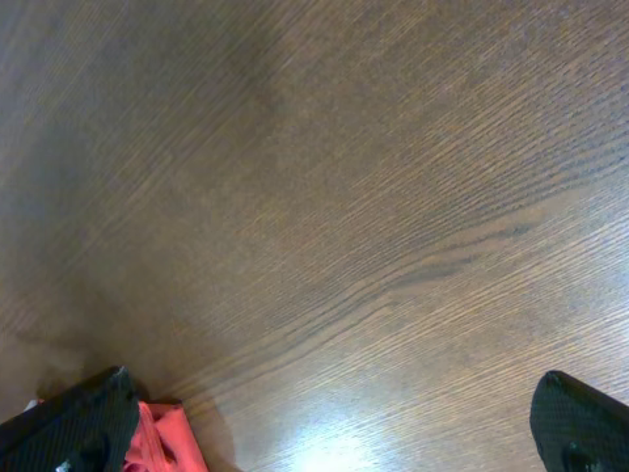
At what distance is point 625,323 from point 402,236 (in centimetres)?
13.9

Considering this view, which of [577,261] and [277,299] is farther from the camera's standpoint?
[277,299]

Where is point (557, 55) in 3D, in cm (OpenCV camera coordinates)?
(12.8, -9.5, 21.6)

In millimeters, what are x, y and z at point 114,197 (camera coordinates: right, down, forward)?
(-164, -32, 356)

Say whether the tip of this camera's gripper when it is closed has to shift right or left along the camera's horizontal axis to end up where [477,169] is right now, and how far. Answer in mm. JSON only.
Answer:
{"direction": "right", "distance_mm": 92}

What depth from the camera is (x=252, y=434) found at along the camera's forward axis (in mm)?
375

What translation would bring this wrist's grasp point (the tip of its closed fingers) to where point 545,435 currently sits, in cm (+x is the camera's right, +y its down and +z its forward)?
(4.5, 0.8, -0.7)

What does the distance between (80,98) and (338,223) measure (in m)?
0.229

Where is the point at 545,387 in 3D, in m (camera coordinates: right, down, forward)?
(0.050, 0.032, 0.088)

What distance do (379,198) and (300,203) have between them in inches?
2.19

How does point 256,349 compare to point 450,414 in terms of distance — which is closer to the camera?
point 450,414

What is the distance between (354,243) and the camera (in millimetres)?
288

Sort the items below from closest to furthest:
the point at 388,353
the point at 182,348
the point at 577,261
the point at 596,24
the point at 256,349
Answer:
the point at 596,24 < the point at 577,261 < the point at 388,353 < the point at 256,349 < the point at 182,348

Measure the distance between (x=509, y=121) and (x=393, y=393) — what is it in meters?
0.203

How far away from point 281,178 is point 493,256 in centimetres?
14.8

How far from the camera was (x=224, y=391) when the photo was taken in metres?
0.372

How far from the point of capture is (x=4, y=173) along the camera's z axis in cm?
39.6

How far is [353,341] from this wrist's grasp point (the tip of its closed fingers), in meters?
0.221

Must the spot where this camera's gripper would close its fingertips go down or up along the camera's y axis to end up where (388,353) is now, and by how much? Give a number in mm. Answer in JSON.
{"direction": "down", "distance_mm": 50}

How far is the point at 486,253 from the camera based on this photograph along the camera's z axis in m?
0.258

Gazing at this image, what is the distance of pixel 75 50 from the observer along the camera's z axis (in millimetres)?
329

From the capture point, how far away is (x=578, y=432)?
76 millimetres

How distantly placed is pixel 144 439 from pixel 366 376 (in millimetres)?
222

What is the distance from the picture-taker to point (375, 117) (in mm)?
260

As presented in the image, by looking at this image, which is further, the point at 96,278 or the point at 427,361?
the point at 96,278

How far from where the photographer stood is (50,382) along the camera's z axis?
462mm

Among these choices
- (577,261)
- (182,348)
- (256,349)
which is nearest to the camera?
(577,261)
